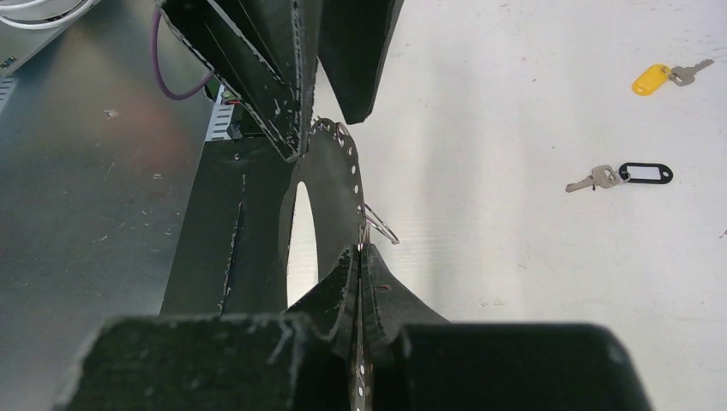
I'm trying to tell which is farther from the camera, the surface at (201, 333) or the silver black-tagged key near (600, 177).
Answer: the silver black-tagged key near (600, 177)
